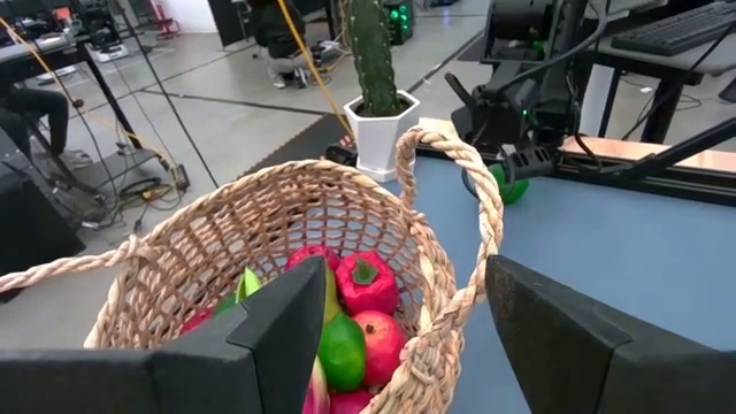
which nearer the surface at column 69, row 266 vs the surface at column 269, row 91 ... surface at column 69, row 266
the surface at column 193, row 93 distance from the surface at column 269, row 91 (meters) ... 0.99
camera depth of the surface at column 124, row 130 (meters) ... 2.81
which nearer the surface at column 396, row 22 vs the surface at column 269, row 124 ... surface at column 269, row 124
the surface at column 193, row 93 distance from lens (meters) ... 4.22
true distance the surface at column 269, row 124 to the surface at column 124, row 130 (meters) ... 1.09
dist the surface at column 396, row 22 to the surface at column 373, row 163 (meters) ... 4.56
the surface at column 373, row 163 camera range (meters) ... 0.74
